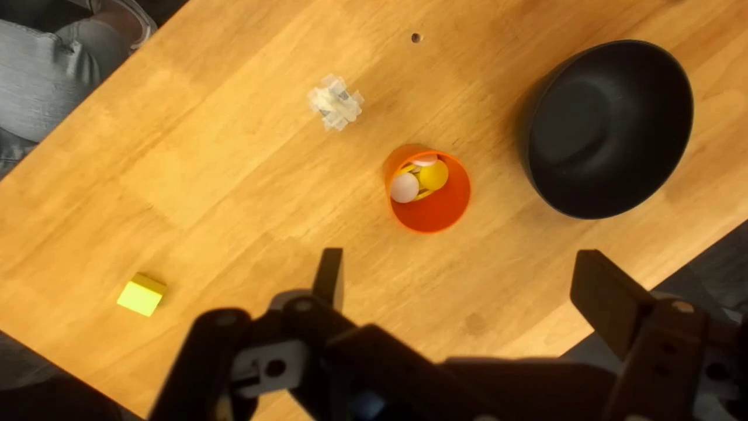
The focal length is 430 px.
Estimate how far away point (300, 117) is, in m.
0.423
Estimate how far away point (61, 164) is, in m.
0.407
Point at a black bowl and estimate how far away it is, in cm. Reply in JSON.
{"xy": [610, 128], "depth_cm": 46.3}
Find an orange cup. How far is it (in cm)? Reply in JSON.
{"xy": [435, 211], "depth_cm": 41.2}
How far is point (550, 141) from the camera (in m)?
0.464
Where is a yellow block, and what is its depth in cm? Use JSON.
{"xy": [141, 294], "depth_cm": 43.8}
